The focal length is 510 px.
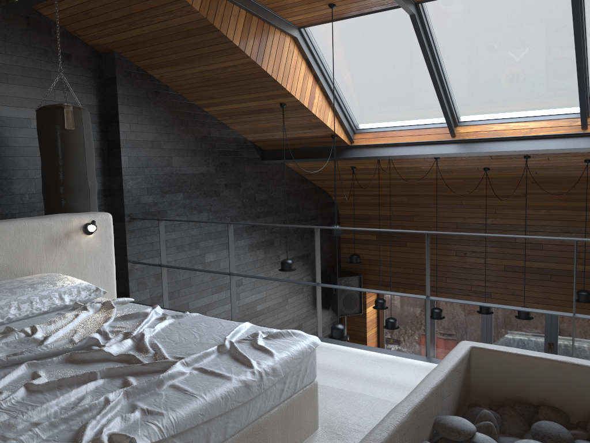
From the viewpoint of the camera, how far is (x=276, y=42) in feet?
17.0

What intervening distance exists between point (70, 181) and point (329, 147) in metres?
3.50

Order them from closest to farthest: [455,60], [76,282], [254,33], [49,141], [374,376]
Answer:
[76,282]
[374,376]
[49,141]
[254,33]
[455,60]

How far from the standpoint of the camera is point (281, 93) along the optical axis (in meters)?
5.47

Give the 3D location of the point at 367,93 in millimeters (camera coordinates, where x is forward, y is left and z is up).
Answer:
(6035, -854, 1502)

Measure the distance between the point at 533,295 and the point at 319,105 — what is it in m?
4.38

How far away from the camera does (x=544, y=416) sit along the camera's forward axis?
195cm

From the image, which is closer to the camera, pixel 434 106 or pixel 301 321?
pixel 434 106

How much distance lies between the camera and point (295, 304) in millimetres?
8132

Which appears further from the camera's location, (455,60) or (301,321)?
(301,321)

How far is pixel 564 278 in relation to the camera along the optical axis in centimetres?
730

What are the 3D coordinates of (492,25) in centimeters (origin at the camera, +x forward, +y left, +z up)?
(475, -184, 181)

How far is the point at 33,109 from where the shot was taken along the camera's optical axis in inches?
186

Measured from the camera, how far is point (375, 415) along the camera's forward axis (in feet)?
7.95

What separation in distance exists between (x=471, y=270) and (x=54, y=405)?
7.30m

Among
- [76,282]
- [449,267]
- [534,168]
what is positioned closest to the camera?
[76,282]

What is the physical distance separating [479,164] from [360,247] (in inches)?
124

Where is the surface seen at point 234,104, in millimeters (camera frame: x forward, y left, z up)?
(5969, 703, 1351)

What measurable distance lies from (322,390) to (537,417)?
1.08 meters

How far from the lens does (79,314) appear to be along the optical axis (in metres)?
2.66

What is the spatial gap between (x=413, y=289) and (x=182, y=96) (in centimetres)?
495

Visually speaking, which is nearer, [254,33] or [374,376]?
[374,376]

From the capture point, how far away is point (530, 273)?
7.55 m
